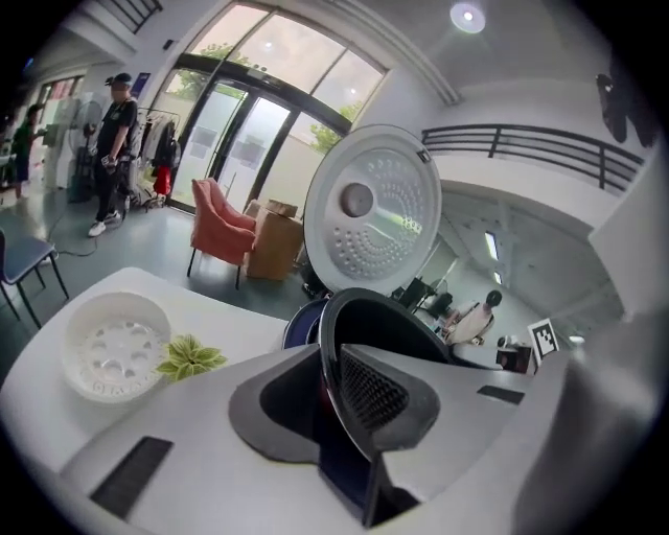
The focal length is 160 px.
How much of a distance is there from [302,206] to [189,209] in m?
2.106

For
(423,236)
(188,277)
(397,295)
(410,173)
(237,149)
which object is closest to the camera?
(410,173)

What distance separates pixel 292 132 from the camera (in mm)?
2168

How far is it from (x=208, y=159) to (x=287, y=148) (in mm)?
1377

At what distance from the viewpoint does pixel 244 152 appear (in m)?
2.080

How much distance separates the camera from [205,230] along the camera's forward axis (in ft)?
3.613

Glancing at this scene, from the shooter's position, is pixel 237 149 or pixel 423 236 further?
pixel 237 149

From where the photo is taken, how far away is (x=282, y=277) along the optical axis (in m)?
2.033

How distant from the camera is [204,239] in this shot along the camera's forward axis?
3.701 ft

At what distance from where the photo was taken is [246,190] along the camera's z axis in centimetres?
239.6

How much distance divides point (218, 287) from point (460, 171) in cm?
335.1

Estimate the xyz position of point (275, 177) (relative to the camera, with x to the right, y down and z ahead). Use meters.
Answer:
(-0.968, -1.616, 2.456)

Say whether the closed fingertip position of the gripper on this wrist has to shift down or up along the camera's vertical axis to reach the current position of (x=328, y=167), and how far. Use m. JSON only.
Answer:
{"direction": "up", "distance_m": 0.164}

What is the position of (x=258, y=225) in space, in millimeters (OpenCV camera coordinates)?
(-800, -488, 1631)

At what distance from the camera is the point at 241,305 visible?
133.1 centimetres

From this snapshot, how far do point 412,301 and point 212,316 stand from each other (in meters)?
4.624

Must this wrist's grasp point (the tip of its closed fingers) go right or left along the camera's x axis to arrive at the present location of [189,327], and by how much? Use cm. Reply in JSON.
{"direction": "left", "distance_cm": 31.5}

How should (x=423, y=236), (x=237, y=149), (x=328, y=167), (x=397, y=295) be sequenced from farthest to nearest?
(x=397, y=295), (x=237, y=149), (x=423, y=236), (x=328, y=167)

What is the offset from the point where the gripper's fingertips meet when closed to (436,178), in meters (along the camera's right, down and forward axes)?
(0.168, -0.205, 0.103)

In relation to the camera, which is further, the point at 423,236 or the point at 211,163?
the point at 211,163

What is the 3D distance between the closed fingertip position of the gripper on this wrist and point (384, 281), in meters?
0.146

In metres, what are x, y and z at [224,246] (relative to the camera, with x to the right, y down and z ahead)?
(-0.936, -0.202, 1.229)

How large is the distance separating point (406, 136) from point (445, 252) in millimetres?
5935

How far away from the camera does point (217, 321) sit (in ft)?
1.070

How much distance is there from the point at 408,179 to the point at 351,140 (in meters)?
0.114

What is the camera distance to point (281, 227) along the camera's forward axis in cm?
162.4

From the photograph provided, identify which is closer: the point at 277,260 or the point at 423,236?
the point at 423,236
